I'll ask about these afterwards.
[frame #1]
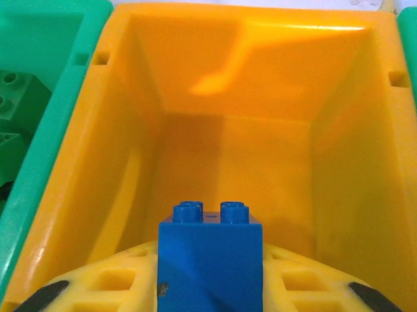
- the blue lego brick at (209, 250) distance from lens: 7.4 cm
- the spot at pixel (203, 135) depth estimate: 17.0 cm
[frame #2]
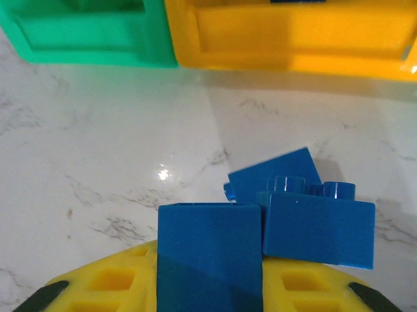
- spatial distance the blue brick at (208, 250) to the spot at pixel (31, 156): 19.2 cm
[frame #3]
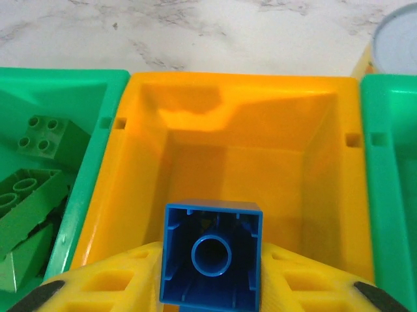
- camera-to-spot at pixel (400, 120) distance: 13.2 cm
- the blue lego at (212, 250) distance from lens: 10.1 cm
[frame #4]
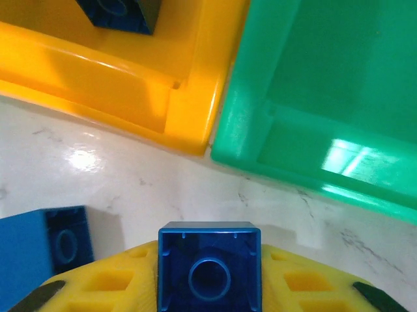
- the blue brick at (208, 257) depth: 7.9 cm
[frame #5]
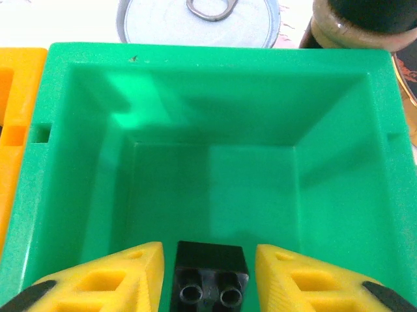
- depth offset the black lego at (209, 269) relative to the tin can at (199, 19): -4.0 cm
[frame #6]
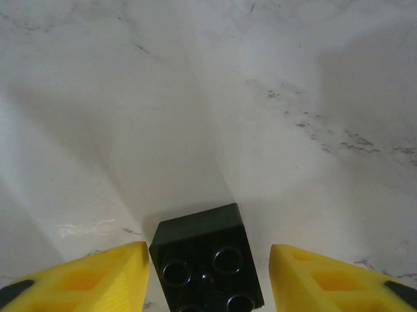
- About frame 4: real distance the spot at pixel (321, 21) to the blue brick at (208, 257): 12.5 cm
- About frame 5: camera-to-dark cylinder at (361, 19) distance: 8.8 cm
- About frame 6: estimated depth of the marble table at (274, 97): 9.1 cm
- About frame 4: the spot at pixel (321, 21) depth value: 12.8 cm
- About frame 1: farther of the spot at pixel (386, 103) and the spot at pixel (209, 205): the spot at pixel (209, 205)
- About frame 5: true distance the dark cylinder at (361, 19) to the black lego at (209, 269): 9.8 cm
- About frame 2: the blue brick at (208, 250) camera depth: 7.2 cm
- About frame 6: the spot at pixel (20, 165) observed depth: 9.5 cm
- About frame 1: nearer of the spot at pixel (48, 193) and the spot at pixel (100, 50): the spot at pixel (48, 193)
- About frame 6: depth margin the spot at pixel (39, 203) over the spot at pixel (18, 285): 3.6 cm
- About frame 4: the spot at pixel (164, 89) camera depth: 8.0 cm
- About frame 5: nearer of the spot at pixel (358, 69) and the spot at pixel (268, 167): the spot at pixel (358, 69)
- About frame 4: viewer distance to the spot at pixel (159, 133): 9.0 cm
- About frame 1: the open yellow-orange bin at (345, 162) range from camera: 11.7 cm
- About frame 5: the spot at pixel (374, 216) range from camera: 8.1 cm
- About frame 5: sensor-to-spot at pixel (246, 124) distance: 12.8 cm
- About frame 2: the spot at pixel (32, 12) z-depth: 16.8 cm
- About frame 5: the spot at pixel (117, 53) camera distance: 8.8 cm
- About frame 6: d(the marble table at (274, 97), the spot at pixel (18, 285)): 9.2 cm
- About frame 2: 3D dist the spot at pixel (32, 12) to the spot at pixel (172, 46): 11.0 cm
